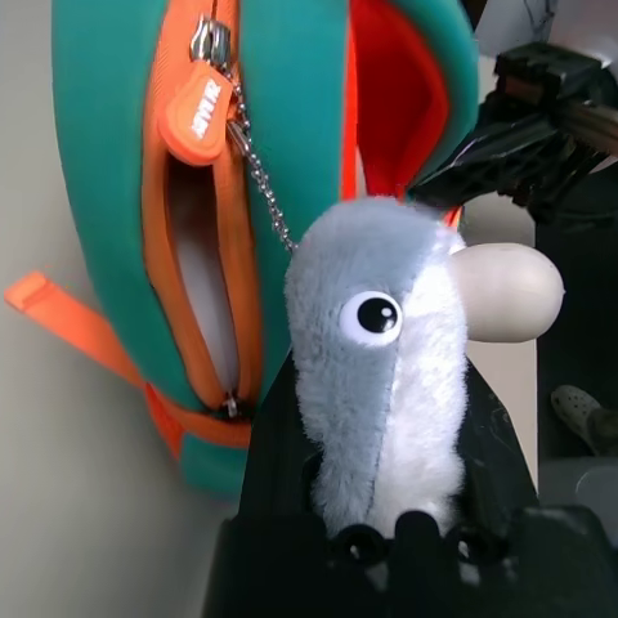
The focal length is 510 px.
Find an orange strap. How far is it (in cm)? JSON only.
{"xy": [34, 295], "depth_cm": 31.3}
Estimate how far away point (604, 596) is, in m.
0.055
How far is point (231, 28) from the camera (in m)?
0.113
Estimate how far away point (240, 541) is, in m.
0.063
